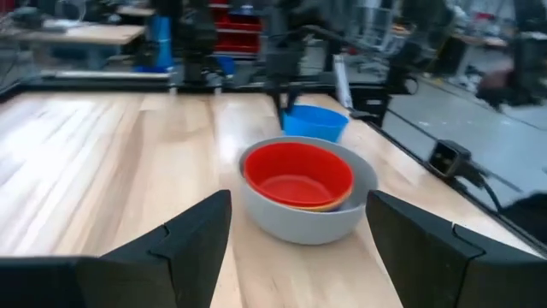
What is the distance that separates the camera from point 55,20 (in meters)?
2.008

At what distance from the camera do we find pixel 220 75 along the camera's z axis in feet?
2.435

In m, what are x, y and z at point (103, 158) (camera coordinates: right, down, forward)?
(-0.246, 0.003, 0.392)

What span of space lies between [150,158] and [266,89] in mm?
218

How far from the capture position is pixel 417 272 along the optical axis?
7.5cm

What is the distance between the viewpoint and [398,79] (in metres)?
0.846

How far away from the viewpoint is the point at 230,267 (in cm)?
25.6

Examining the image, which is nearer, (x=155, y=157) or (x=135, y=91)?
(x=155, y=157)

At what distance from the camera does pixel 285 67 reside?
43.7cm

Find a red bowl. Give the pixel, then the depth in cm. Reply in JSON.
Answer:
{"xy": [297, 174], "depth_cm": 35.4}

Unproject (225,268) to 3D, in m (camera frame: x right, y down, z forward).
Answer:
(-0.047, 0.103, 0.255)

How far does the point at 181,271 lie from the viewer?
0.212 feet

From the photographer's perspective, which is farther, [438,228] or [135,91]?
[135,91]

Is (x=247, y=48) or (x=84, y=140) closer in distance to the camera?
(x=84, y=140)

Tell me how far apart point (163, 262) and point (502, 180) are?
8.912 feet

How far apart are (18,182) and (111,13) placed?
8.880ft

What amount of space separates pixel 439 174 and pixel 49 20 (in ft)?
8.648

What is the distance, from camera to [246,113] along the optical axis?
60.6 cm
